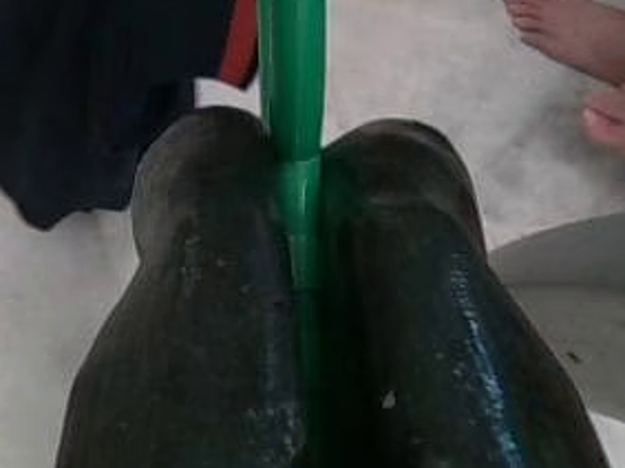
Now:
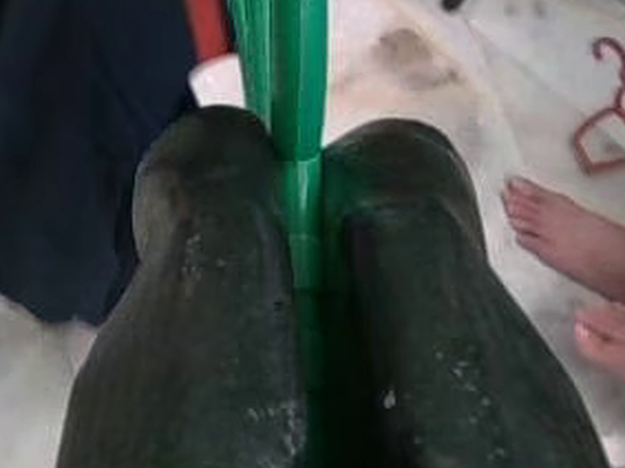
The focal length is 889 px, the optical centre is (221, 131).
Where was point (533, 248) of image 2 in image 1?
[537, 44]
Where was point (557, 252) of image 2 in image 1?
[562, 46]
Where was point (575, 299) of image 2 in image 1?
[582, 88]
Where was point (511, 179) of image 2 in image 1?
out of view
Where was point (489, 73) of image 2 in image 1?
out of view
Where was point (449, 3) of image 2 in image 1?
out of view
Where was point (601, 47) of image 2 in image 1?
out of view
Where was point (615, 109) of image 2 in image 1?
out of view
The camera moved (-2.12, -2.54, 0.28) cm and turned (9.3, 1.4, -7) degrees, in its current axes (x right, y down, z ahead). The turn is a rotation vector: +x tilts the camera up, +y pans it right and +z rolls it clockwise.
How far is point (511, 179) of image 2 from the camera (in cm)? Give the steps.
Same point in image 1: out of view, so can't triangulate
Depth by eye ≈ 105.7 cm
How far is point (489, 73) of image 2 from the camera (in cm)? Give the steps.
Same point in image 1: out of view, so can't triangulate
Depth by eye ≈ 113.0 cm
